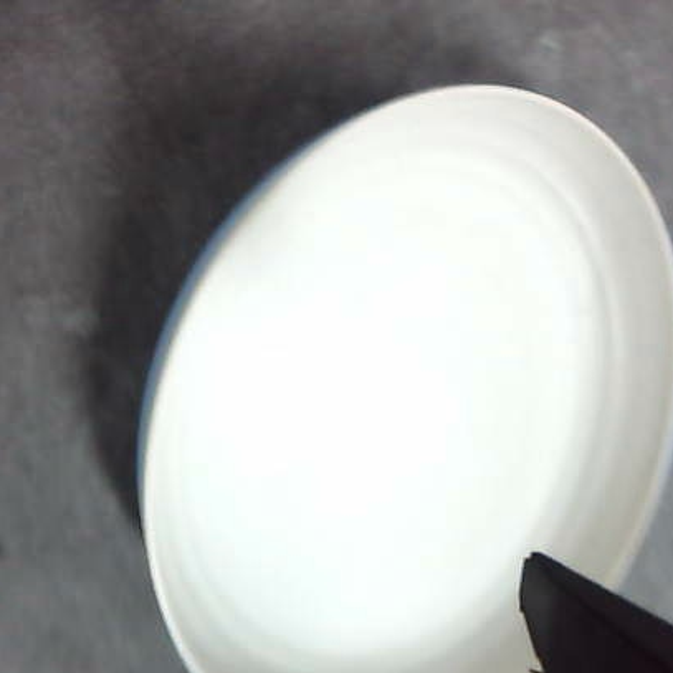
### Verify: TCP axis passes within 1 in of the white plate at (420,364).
nope

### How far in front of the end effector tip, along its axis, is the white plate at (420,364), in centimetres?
12.5

